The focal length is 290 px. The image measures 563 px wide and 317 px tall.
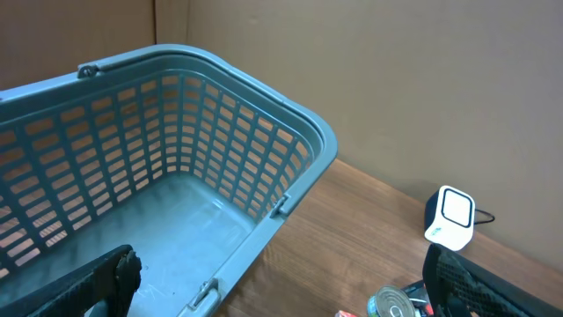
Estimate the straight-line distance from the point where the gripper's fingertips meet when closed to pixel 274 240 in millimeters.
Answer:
479

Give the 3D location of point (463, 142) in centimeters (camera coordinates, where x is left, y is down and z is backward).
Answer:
(-41.4, -3.9, -64.6)

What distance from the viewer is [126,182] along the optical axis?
0.485 m

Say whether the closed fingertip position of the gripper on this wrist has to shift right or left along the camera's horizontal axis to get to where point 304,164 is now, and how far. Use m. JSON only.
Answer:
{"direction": "right", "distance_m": 0.033}

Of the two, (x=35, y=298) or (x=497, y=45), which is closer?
(x=35, y=298)

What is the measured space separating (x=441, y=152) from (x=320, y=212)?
12.86 inches

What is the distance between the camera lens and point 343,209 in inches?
26.26

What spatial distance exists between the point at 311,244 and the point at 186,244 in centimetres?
24.4

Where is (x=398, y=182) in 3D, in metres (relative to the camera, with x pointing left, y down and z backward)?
(-0.318, 0.064, -0.772)

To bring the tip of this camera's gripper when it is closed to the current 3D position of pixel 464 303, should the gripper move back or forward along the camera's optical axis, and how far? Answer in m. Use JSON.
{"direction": "back", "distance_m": 0.019}

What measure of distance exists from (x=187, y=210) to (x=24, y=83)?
0.367 metres

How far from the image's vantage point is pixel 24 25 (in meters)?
0.461

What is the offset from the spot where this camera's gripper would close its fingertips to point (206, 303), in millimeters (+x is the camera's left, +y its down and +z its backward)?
(50, 63, -95)

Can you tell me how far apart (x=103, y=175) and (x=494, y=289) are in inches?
18.63

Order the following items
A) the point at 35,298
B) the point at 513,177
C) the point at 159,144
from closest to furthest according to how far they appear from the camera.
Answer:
1. the point at 35,298
2. the point at 159,144
3. the point at 513,177

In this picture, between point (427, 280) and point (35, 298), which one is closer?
point (35, 298)

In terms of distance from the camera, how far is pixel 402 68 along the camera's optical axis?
2.008 ft

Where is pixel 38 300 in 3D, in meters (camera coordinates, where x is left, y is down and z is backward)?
(0.052, 0.030, -0.061)

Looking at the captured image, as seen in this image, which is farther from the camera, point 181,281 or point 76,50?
point 76,50

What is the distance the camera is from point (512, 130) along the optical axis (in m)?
0.591

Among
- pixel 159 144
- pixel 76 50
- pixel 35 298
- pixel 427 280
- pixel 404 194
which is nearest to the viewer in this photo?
pixel 35 298

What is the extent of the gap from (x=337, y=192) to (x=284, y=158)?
1.032ft

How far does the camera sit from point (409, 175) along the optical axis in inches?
29.46

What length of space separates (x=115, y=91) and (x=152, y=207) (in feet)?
0.718

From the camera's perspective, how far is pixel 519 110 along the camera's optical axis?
566 millimetres

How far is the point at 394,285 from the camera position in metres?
0.556

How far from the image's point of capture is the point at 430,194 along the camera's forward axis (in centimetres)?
75.2
